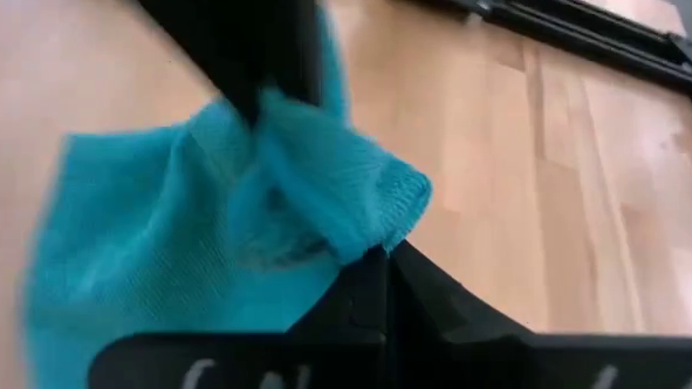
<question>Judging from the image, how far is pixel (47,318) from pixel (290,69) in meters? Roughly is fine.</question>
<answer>0.18</answer>
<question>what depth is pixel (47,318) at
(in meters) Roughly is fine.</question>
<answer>0.17</answer>
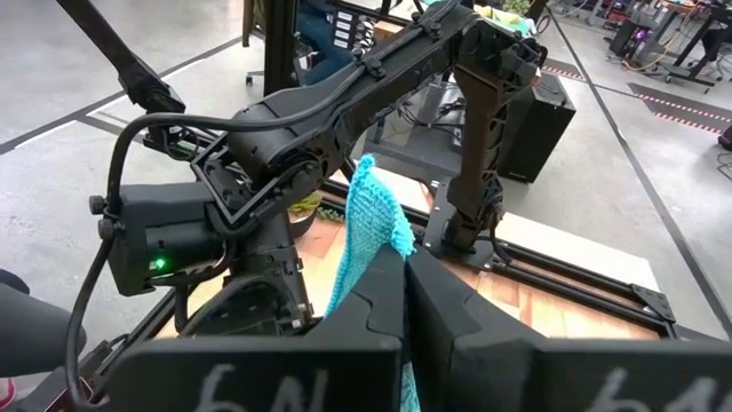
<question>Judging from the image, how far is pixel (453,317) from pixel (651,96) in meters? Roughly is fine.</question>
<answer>5.45</answer>
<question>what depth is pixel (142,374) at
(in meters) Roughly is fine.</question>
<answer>0.03</answer>
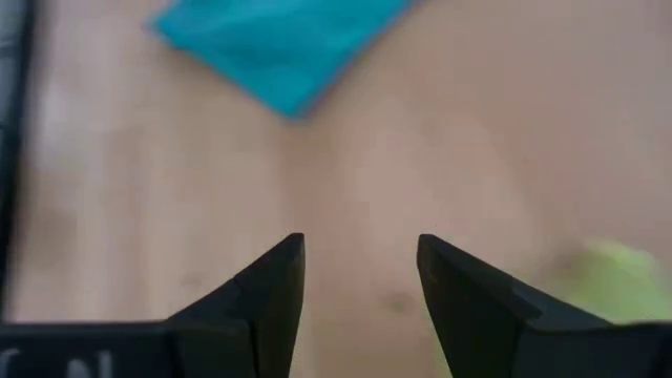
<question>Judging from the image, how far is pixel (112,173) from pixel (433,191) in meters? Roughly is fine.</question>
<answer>0.22</answer>
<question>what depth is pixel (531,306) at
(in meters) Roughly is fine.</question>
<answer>0.06</answer>
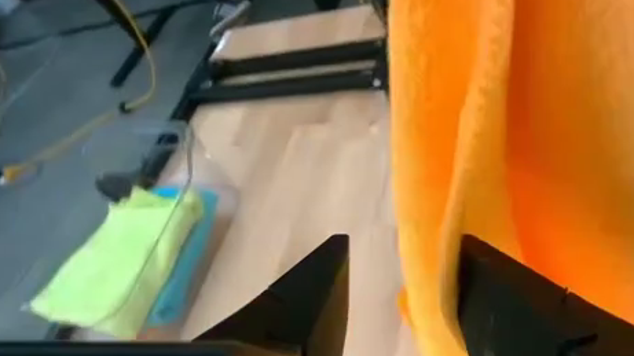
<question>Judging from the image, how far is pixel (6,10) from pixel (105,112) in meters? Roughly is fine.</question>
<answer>2.26</answer>
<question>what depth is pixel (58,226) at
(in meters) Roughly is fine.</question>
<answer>2.39</answer>
